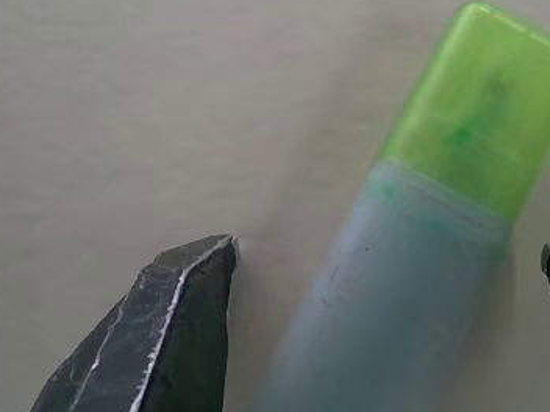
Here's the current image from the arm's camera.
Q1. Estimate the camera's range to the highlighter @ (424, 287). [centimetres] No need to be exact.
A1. Around 10cm.

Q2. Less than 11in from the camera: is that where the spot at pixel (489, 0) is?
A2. yes

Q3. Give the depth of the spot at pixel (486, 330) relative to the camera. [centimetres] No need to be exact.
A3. Roughly 11cm from the viewpoint.

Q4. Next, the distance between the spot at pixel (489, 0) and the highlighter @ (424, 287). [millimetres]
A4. 64mm or so.

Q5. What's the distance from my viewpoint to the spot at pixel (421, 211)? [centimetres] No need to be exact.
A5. Somewhere near 10cm.

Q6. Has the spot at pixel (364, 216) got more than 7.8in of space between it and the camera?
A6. no

